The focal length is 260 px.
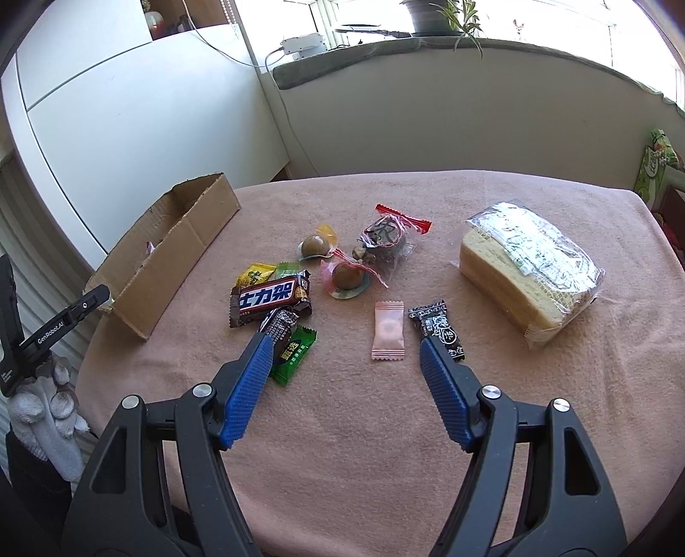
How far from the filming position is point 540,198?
230mm

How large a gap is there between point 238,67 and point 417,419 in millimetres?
823

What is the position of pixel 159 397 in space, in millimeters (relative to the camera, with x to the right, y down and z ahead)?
(-171, 118, 180)

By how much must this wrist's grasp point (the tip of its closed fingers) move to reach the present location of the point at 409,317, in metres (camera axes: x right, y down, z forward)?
(0.047, -0.002, 0.057)

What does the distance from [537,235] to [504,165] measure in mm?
565

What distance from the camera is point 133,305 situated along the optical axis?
0.217m

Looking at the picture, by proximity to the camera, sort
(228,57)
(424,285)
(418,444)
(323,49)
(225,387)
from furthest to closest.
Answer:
(323,49), (228,57), (424,285), (418,444), (225,387)

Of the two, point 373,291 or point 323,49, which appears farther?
point 323,49

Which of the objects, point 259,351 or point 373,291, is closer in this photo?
point 259,351

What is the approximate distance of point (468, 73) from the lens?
1.448 ft

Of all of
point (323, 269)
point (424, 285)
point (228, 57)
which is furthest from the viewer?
point (228, 57)

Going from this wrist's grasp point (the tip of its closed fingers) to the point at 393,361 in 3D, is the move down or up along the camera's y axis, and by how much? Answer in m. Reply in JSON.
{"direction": "down", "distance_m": 0.024}

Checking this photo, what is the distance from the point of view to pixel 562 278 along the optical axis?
0.129 metres

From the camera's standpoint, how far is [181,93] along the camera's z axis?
1.298 ft

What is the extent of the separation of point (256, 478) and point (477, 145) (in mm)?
754

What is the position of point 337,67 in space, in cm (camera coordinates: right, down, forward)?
(-1.7, -52.4, 53.5)

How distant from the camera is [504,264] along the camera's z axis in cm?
15.8

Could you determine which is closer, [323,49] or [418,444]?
[418,444]

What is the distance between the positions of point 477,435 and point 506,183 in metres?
0.299

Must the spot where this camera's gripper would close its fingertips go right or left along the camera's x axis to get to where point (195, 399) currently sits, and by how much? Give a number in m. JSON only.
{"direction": "left", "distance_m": 0.046}

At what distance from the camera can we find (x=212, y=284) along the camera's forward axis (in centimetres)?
27.2

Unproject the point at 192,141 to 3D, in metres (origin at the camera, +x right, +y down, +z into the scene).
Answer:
(-0.336, -0.287, 0.462)

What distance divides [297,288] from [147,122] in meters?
0.479

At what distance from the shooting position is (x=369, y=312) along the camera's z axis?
201 mm

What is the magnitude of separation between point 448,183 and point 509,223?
0.452ft

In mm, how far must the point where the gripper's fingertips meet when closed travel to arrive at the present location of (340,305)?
84

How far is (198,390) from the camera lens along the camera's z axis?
6.8 cm
